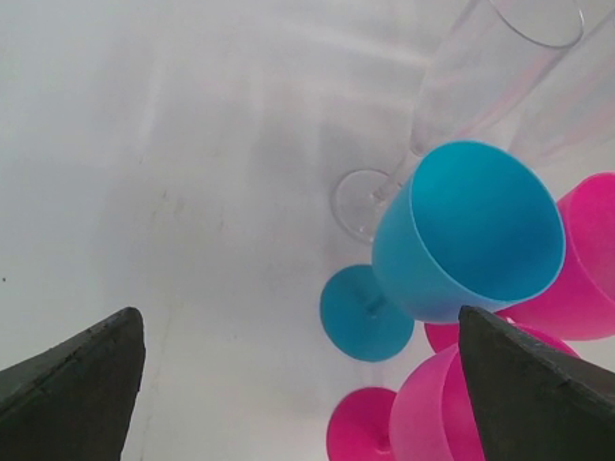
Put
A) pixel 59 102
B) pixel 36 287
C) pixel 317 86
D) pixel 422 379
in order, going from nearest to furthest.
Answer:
pixel 422 379 < pixel 36 287 < pixel 59 102 < pixel 317 86

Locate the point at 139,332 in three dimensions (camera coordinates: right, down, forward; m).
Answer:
(-0.046, 0.028, 0.144)

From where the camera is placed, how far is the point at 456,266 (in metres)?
0.317

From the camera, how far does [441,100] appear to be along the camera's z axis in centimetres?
29.8

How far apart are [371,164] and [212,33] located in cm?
18.0

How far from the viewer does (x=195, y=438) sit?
327 mm

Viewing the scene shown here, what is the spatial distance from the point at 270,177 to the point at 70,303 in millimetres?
173

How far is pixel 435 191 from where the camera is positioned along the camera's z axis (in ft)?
0.954

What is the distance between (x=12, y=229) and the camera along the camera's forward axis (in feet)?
1.157

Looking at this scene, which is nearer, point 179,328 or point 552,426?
point 552,426

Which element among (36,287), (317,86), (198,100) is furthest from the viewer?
(317,86)

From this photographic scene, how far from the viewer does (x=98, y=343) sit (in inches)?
4.58

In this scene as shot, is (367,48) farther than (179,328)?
Yes

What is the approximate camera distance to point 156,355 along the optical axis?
343mm

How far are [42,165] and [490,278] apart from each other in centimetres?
31.0

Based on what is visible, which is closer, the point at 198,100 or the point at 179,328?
the point at 179,328

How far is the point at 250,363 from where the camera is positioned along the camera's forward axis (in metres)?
0.356

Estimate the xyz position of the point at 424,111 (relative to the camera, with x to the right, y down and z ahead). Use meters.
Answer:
(0.070, -0.071, 0.318)

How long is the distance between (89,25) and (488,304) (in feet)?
1.269

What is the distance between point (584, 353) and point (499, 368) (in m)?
0.370

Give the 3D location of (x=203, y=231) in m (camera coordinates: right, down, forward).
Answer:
(-0.076, 0.001, 0.388)

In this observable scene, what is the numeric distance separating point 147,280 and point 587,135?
29.1 centimetres

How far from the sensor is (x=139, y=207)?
1.256 ft
